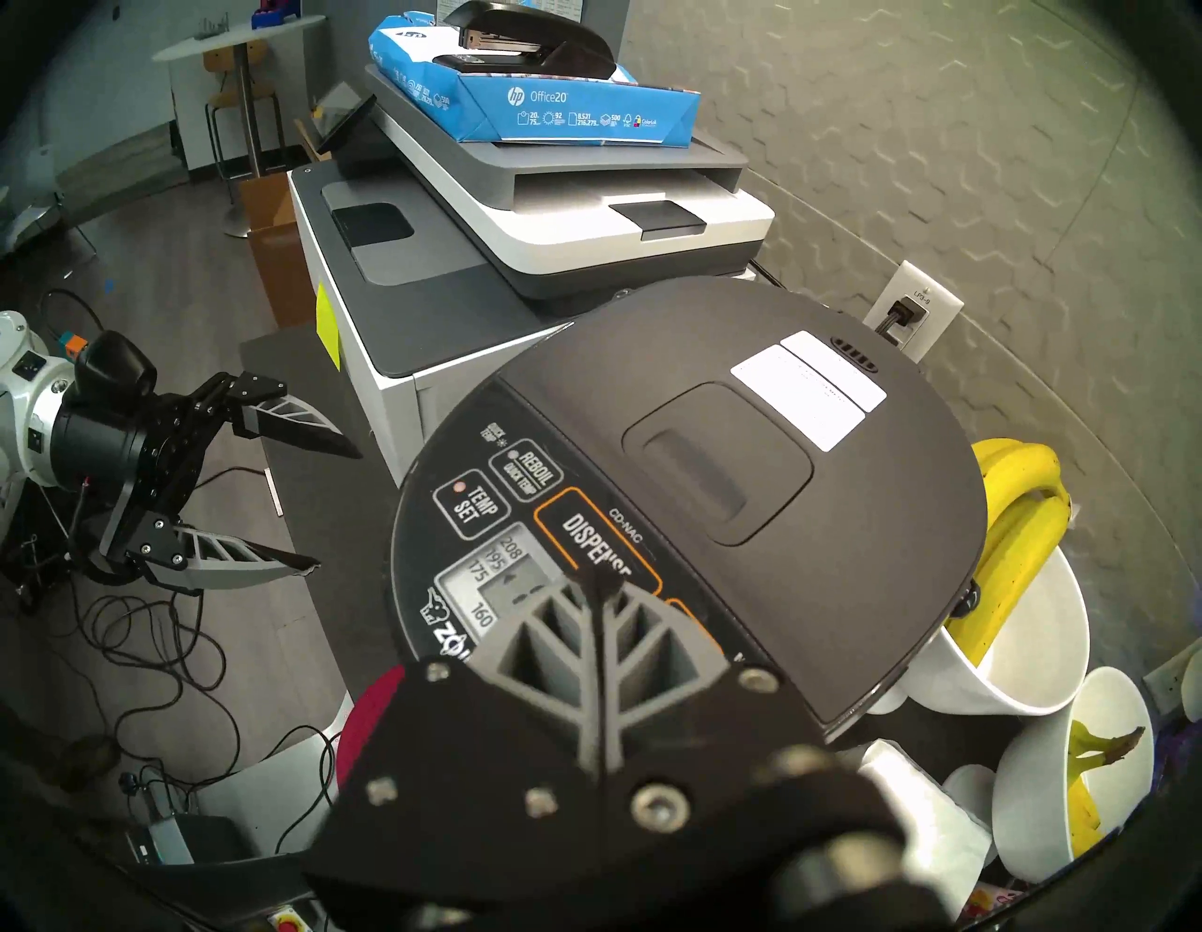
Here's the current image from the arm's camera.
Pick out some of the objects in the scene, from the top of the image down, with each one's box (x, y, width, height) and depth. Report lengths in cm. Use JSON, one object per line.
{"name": "black stapler", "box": [433, 0, 183, 79], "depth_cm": 31.8}
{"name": "cardboard box", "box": [369, 16, 331, 131], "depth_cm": 29.8}
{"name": "white and gray printer", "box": [290, 66, 484, 419], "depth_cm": 39.6}
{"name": "cardboard box", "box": [239, 172, 77, 156], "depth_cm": 150.9}
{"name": "yellow sticky note", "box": [316, 284, 24, 87], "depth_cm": 46.3}
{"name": "black power plug", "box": [875, 295, 52, 51], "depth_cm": 40.7}
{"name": "yellow banana", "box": [972, 438, 50, 39], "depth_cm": 34.2}
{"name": "yellow banana", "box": [983, 443, 87, 84], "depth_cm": 31.1}
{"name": "yellow banana", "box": [976, 496, 66, 78], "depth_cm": 32.3}
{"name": "yellow banana", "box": [946, 497, 124, 169], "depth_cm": 29.1}
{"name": "white bowl", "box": [867, 679, 40, 36], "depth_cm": 44.0}
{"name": "white bowl", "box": [943, 763, 54, 103], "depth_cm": 38.0}

